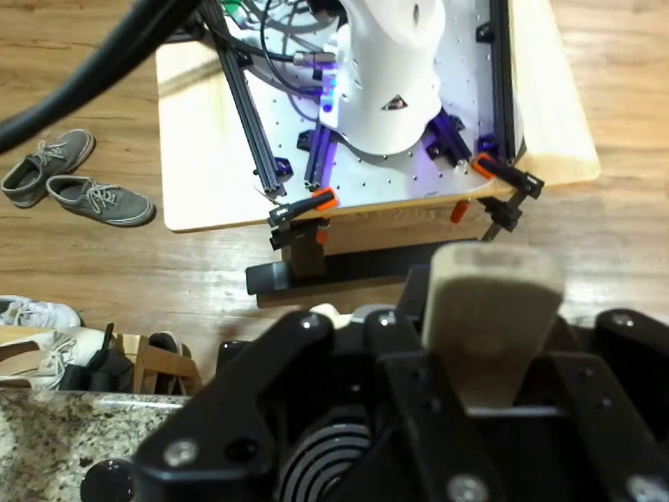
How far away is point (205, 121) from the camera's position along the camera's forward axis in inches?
33.15

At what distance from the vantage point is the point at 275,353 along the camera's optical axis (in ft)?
0.374

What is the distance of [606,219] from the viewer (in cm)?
165.7

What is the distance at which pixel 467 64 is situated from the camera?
33.98 inches

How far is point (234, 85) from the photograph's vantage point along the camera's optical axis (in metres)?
0.838

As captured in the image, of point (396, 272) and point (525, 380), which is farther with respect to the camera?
point (396, 272)

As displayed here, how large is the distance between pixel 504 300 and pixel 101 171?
1.874m

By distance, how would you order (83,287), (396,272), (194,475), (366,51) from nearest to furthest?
(194,475) < (366,51) < (396,272) < (83,287)

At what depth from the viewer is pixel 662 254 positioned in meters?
1.614

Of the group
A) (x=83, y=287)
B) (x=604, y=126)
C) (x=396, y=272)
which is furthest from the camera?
(x=604, y=126)

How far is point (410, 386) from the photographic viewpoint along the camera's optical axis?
9.4 cm

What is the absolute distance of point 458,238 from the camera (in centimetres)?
161.8

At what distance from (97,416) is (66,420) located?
36 millimetres

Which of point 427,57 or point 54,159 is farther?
point 54,159

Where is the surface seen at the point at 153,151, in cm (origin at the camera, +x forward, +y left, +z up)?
(178.7, 62.6, 34.5)

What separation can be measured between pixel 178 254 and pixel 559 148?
1.214 meters

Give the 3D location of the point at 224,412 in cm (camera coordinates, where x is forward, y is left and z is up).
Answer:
(9.4, 2.0, -3.0)

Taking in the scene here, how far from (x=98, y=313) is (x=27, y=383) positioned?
0.646 metres

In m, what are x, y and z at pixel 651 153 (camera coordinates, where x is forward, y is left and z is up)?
(1.747, -1.096, 0.336)

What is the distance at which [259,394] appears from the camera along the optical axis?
0.337 feet

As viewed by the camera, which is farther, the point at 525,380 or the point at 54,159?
the point at 54,159

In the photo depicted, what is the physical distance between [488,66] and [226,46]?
0.441m

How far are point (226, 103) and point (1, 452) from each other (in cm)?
57.6
